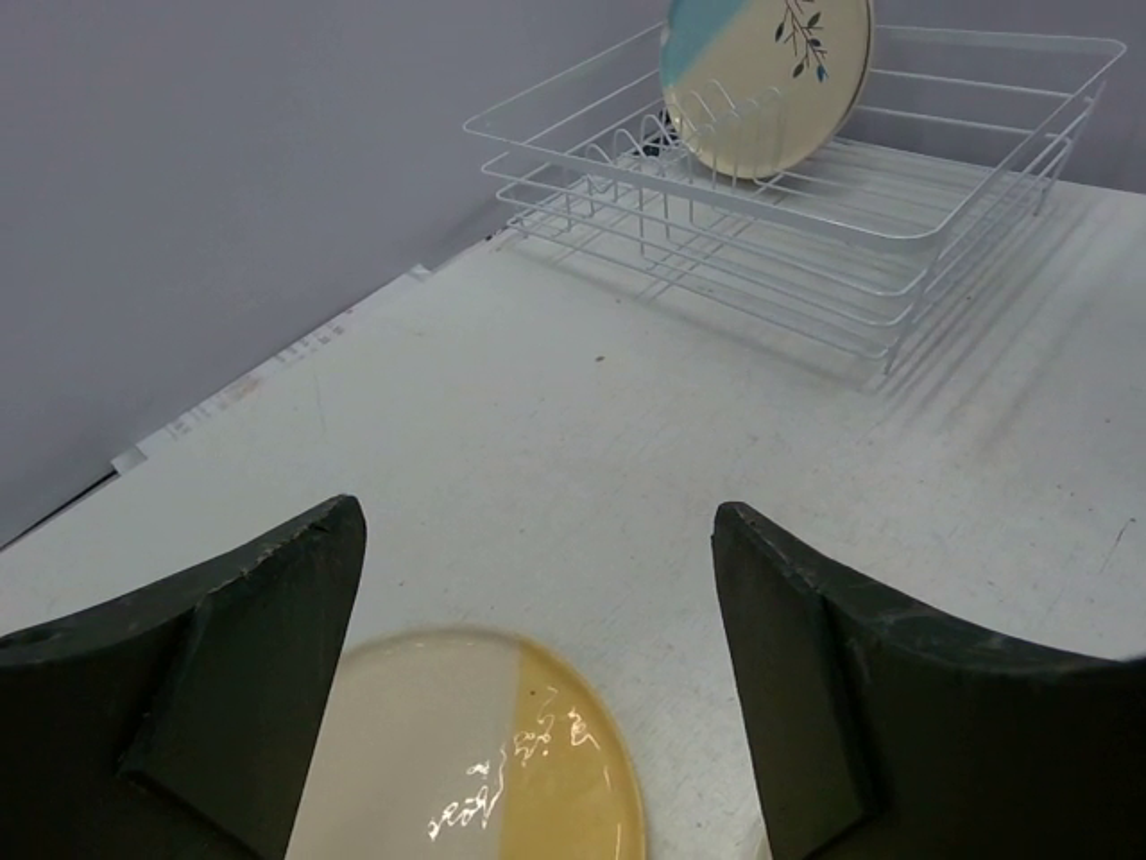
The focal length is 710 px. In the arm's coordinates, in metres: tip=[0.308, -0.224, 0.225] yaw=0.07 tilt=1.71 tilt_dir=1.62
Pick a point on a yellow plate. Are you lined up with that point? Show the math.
Yellow plate: at (468, 748)
Spot straight below the gripper: (632, 842)
Error right in the image ≈ -0.076 m
Error up in the image ≈ 0.047 m
Image right, in the arm's axes = (cos(yaw), sin(yaw)) = (cos(0.07), sin(0.07)) = (0.998, 0.070)
Image up, in the arm's axes = (-sin(yaw), cos(yaw)) = (-0.070, 0.998)
Move = error right · image right + error up · image up = -0.076 · (0.998, 0.070) + 0.047 · (-0.070, 0.998) = (-0.079, 0.042) m
New position = tip + move = (0.308, -0.224) + (-0.079, 0.042) = (0.229, -0.182) m
Length of the move = √((-0.079)² + 0.042²) = 0.089 m
Lined up (within 0.02 m)? 0.089 ≥ 0.02, so no
